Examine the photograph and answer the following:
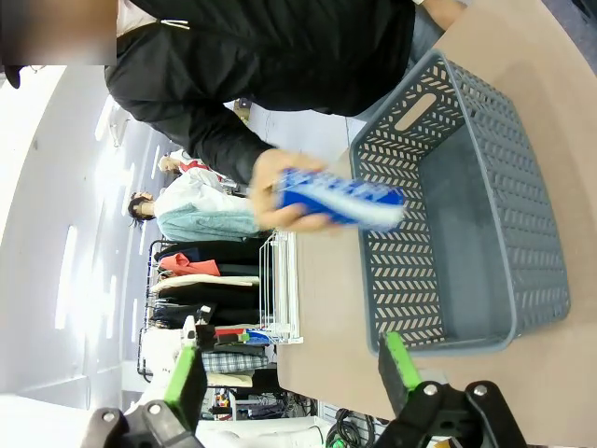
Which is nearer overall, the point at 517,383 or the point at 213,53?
the point at 517,383

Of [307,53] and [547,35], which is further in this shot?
[307,53]

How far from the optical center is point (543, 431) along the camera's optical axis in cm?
27.3

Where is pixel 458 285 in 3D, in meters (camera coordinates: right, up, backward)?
(0.250, -0.077, -0.472)

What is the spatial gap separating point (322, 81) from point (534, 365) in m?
0.626

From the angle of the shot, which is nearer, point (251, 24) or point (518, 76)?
point (518, 76)

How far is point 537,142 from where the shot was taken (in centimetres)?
34.9

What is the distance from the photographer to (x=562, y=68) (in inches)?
11.18

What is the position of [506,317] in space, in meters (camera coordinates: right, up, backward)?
(0.279, -0.109, -0.378)

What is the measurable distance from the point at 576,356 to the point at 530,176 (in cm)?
21.2

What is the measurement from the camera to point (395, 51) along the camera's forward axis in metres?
0.649

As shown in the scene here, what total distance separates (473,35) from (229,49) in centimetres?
44.1

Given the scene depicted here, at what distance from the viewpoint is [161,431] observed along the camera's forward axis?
0.266 feet

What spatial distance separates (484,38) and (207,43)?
0.483 m

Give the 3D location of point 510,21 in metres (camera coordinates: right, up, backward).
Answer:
(0.332, 0.326, -0.368)

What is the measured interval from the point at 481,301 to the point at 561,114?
0.276 meters

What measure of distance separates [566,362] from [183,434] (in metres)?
0.395

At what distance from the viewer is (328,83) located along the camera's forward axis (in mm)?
662

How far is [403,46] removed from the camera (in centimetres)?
64.4

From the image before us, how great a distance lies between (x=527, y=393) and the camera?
32.2 centimetres

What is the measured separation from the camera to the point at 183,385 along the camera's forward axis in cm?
10.7
